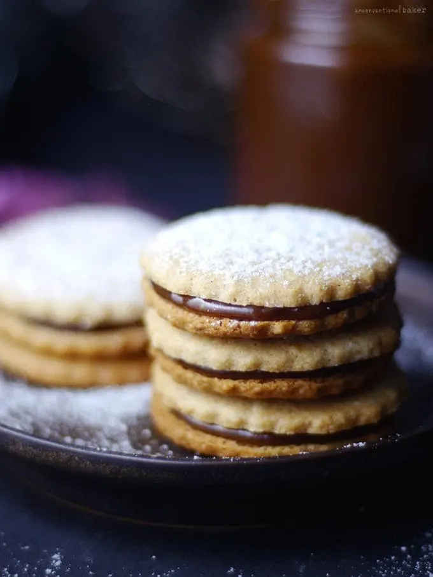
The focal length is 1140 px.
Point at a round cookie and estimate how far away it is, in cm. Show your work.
Position in the image: (280, 350)
Edges: (154, 348), (398, 342)
Size in the image = √((398 - 154)² + (348 - 342)²) = 244 px
Physical size ≈ 5.7 cm
Depth = focal length × physical size / size in the image = 1140 × 5.7 / 244 = 26.6 cm
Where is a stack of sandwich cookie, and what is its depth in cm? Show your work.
Position in the image: (272, 331)
Edges: (148, 306), (392, 355)
Size in the image = √((392 - 148)² + (355 - 306)²) = 249 px
Physical size ≈ 5.9 cm
Depth = focal length × physical size / size in the image = 1140 × 5.9 / 249 = 27.0 cm
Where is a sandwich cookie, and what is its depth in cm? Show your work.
Position in the image: (268, 271)
Edges: (146, 275), (396, 266)
Size in the image = √((396 - 146)² + (275 - 266)²) = 250 px
Physical size ≈ 5.9 cm
Depth = focal length × physical size / size in the image = 1140 × 5.9 / 250 = 26.9 cm
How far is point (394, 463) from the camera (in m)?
0.26
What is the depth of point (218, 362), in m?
0.27
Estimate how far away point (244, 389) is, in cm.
26.7
